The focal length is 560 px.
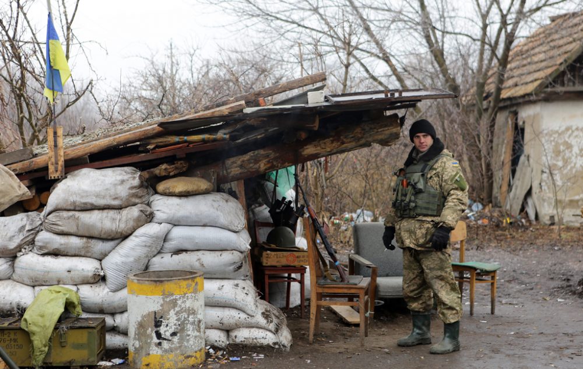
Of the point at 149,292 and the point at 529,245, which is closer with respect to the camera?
the point at 149,292

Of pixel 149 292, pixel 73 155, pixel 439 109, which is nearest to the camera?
pixel 149 292

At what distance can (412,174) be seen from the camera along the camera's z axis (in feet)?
17.4

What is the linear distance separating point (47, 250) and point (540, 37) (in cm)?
1258

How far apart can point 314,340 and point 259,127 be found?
2.22 meters

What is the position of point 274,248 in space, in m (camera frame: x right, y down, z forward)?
(-0.19, 0.72, 6.31)

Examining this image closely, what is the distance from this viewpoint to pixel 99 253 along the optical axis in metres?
5.05

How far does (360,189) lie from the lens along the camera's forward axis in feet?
41.1

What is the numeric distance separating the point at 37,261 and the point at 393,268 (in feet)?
13.0

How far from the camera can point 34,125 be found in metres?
7.98

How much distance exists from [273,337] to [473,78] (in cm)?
1116

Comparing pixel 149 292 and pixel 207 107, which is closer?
pixel 149 292

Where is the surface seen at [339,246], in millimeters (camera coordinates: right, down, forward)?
(948, 1229, 11016)

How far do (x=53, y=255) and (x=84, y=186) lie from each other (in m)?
0.67

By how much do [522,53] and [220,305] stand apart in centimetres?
1216

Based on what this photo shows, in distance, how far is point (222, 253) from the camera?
5164 mm

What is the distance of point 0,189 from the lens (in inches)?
176

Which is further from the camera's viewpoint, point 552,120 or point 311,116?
point 552,120

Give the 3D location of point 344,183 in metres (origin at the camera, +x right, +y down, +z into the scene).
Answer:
(1.15, -0.01, 12.05)

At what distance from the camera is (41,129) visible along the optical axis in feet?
26.6

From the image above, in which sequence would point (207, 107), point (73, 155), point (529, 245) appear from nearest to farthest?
1. point (73, 155)
2. point (207, 107)
3. point (529, 245)

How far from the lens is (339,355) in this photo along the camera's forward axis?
5.10 meters

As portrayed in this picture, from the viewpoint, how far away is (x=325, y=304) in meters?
5.31
